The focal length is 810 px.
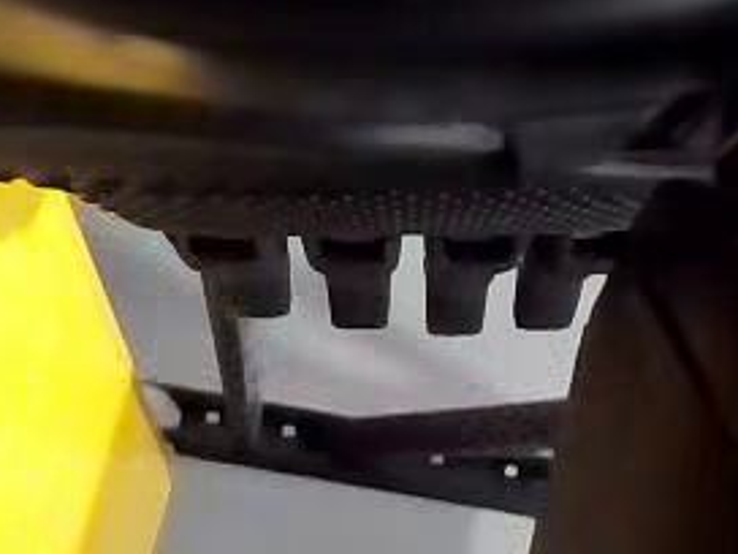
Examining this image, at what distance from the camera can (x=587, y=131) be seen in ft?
0.19

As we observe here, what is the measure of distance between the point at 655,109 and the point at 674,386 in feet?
0.06

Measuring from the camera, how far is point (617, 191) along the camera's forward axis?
6.5 cm

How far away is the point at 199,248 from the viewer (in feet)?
0.33

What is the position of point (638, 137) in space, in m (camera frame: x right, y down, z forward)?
(0.019, -0.010, 0.058)

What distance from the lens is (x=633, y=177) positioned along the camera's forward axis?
0.204 feet

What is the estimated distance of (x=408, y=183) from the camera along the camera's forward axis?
0.07 metres

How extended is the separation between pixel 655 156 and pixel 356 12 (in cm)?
2.4

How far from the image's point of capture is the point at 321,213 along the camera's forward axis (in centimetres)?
7.5

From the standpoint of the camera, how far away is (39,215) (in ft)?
0.97

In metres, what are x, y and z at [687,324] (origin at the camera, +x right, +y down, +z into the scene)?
(0.021, 0.003, 0.052)

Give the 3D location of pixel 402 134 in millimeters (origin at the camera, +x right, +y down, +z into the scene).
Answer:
(2, -10, 58)

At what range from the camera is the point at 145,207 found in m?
0.08

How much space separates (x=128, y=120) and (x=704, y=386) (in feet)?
0.14

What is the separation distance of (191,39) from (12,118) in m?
0.01

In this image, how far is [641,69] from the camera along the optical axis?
0.05m
